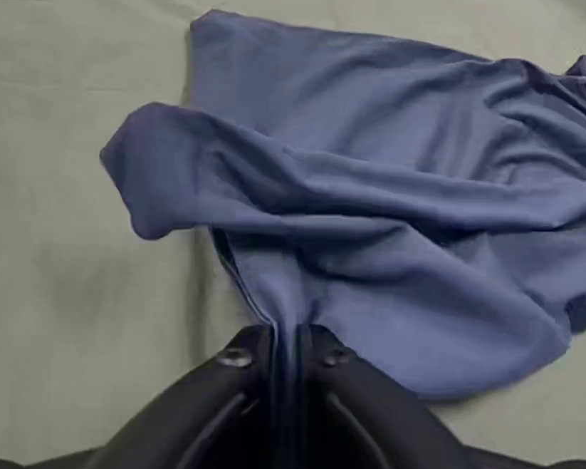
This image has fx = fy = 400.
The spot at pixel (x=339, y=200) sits 184 mm from the camera.
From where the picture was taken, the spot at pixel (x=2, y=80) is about 211 mm away.
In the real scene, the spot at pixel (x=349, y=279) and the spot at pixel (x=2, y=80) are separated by 251 mm, point to point.
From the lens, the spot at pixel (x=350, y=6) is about 375 mm away.
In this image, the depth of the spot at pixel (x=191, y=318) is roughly 170 mm.
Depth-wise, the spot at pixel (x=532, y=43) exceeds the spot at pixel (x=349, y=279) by 284 mm.
